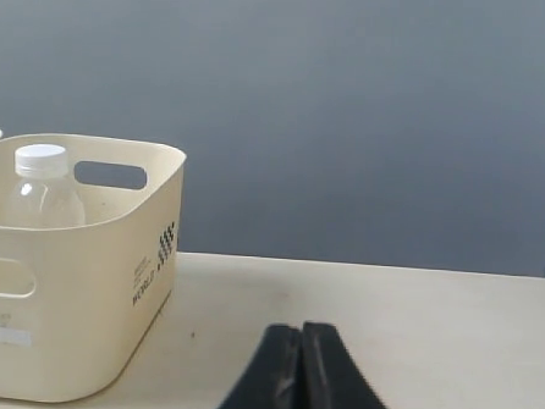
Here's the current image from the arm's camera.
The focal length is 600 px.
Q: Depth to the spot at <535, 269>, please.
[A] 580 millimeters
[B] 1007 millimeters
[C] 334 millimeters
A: [B]
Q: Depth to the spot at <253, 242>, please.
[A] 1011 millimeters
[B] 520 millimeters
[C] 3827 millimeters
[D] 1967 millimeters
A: [A]
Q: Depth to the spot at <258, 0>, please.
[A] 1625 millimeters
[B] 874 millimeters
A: [B]
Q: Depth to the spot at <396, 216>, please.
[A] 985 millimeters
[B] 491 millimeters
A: [A]
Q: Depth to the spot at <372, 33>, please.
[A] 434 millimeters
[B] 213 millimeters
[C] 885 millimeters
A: [C]
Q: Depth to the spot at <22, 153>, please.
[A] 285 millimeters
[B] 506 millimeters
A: [B]
